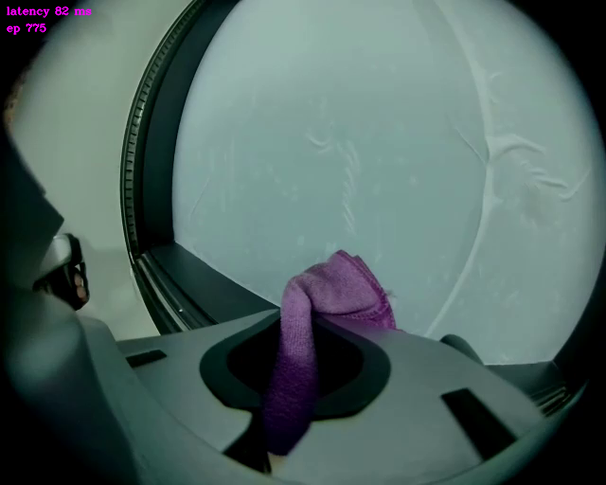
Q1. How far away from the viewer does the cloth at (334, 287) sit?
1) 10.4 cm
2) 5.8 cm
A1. 1) 10.4 cm

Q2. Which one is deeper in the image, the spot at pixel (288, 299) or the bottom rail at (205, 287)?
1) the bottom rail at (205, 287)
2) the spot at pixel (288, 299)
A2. 1) the bottom rail at (205, 287)

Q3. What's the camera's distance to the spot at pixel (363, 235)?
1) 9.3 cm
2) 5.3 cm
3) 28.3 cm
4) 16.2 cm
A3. 1) 9.3 cm

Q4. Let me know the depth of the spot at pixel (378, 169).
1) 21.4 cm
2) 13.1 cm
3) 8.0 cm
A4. 3) 8.0 cm

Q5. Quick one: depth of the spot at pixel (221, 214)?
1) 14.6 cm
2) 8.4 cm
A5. 1) 14.6 cm

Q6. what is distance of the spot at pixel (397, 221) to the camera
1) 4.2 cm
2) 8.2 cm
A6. 2) 8.2 cm

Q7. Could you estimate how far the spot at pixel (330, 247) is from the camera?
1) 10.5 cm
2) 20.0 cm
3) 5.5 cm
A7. 1) 10.5 cm

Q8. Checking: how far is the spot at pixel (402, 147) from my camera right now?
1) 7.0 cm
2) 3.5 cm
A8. 1) 7.0 cm

